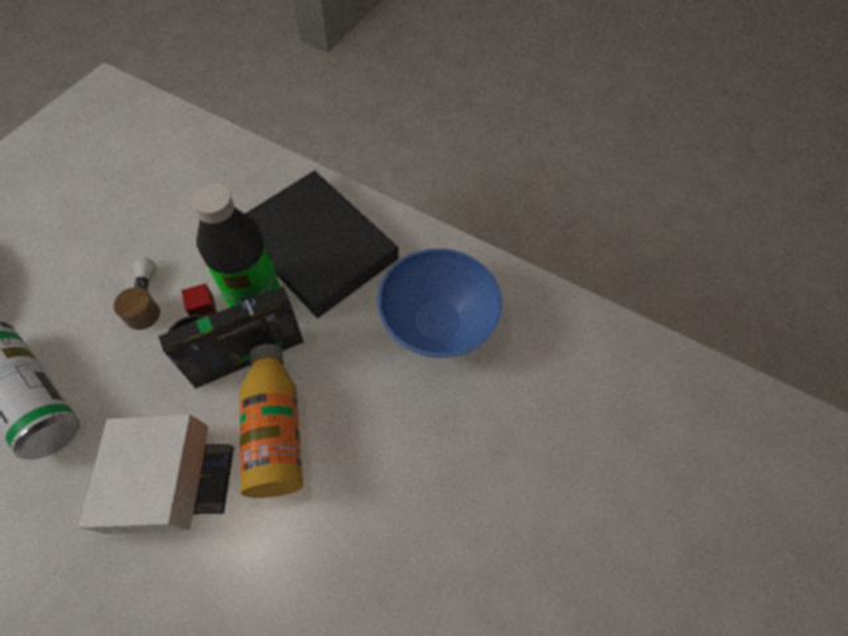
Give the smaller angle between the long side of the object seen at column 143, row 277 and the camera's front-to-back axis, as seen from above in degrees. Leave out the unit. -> 6
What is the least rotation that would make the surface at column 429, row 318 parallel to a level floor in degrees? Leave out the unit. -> 0
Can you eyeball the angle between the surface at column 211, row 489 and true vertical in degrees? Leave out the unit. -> 90
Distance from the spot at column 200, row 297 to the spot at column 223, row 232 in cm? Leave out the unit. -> 13.2
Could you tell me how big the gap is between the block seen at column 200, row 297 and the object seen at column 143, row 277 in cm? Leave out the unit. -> 4.1
